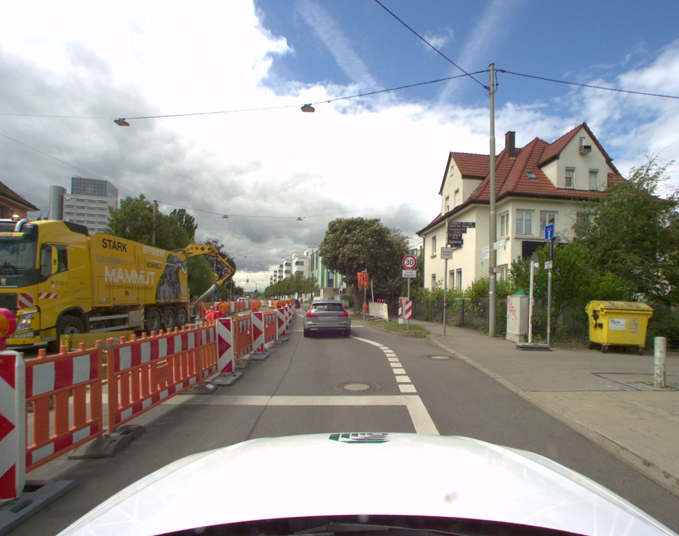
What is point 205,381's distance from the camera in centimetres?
609

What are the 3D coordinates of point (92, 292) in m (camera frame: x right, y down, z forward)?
(-7.76, 0.79, 11.69)

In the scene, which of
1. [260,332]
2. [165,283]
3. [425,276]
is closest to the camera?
[260,332]

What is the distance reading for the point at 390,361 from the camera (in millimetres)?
8296

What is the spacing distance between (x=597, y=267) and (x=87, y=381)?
14.1 meters

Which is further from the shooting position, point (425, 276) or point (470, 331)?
point (425, 276)

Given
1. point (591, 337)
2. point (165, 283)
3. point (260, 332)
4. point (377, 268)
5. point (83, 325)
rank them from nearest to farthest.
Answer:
point (260, 332) < point (591, 337) < point (83, 325) < point (165, 283) < point (377, 268)

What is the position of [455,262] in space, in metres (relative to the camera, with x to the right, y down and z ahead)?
(8.24, -0.35, 25.27)

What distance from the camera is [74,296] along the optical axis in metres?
10.8

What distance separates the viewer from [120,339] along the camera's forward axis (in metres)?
4.07

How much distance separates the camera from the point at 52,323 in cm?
989

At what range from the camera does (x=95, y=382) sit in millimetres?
3711

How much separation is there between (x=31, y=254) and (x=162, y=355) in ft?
31.8

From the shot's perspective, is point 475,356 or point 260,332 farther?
point 260,332

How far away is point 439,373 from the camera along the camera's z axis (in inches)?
271

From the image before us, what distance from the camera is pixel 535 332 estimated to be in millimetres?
11553

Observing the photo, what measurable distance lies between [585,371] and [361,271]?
19.2 meters

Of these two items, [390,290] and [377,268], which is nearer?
[377,268]

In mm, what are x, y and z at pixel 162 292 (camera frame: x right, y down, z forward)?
(-7678, 1097, 16035)

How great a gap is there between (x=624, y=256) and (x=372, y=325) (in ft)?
34.8

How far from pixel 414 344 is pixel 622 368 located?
220 inches

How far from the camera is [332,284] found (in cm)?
7485

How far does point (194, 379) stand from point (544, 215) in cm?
2360
